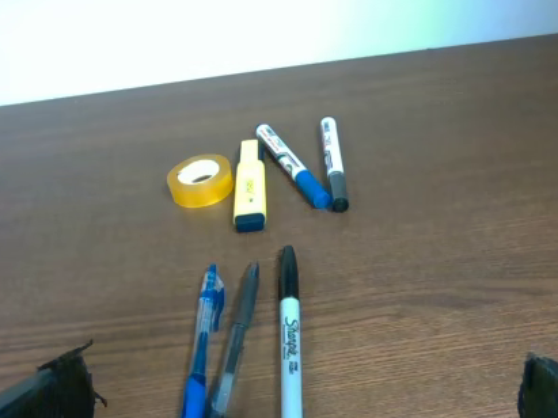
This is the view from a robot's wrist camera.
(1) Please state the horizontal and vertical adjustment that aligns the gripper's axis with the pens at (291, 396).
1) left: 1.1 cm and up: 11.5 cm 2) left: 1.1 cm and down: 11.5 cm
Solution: 2
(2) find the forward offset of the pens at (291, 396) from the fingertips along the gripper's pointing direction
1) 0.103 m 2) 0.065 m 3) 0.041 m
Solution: 1
